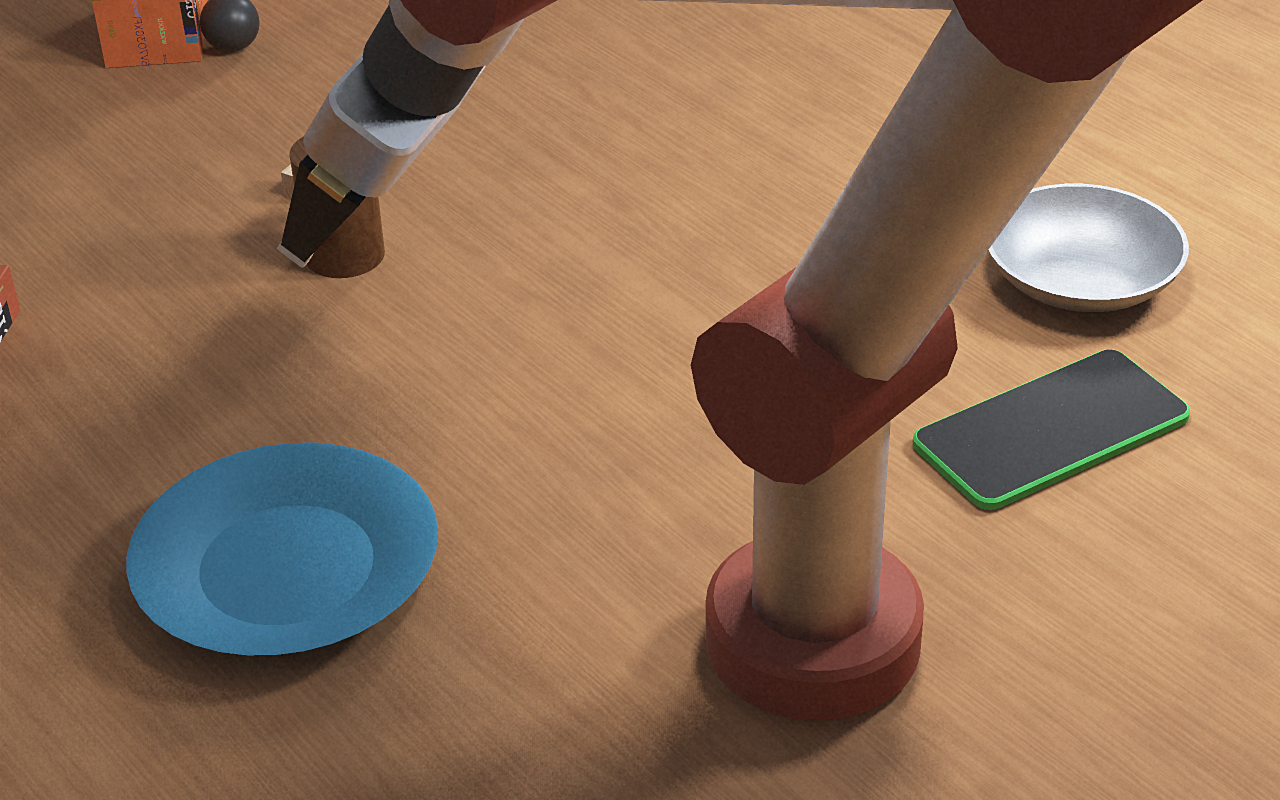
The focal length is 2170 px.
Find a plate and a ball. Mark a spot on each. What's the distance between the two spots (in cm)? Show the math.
Plate: pixel (282, 548), depth ≈ 117.2 cm
Ball: pixel (229, 24), depth ≈ 156.1 cm
Offset in the image plane ≈ 36.5 cm
Depth offset = 156.1 − 117.2 = 38.9 cm
Distance = √(offset in the image plane² + depth offset²) = √(36.5² + 38.9²) = 53.3 cm
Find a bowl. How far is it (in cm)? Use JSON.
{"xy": [1090, 248], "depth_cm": 136.9}
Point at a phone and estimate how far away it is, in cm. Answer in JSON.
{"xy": [1049, 428], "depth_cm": 122.9}
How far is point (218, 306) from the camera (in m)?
1.349
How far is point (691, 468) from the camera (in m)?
1.221
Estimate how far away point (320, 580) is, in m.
1.152
